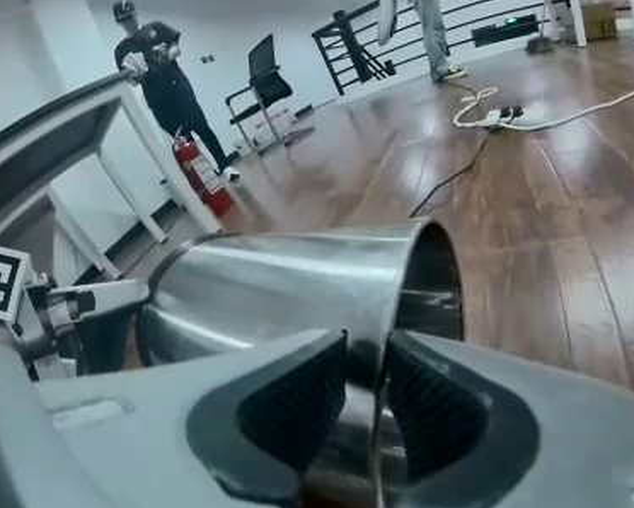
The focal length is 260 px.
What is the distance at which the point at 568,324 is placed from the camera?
0.715 feet

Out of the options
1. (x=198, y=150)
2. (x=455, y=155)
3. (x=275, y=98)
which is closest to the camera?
(x=455, y=155)

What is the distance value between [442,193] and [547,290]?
333mm

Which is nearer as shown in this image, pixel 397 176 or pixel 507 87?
pixel 397 176

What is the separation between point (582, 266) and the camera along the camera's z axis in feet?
0.797

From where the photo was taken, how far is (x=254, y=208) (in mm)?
1136

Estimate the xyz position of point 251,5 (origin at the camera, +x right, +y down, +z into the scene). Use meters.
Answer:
(-1.282, -3.844, 2.986)

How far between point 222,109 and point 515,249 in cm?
361.4

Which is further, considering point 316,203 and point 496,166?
point 316,203

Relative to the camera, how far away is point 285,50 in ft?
12.009

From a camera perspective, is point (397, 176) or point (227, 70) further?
point (227, 70)

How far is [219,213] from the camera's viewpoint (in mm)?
1334

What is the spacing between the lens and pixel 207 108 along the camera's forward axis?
285.0 cm

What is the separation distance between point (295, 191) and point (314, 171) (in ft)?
0.561

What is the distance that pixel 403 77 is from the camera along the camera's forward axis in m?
2.308

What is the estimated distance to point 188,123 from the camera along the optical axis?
1.782 m

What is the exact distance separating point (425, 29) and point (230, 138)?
105.58 inches

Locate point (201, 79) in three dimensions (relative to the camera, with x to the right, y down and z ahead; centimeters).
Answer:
(-155.3, -209.4, 272.1)

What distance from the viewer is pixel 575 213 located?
0.293 metres

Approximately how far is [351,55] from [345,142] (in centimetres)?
290.6

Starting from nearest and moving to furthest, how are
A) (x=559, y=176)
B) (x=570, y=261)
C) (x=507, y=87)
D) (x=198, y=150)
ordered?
(x=570, y=261) → (x=559, y=176) → (x=507, y=87) → (x=198, y=150)

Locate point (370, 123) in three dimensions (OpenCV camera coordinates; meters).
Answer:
(0.303, -0.773, 1.370)

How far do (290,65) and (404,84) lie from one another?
2.681 m
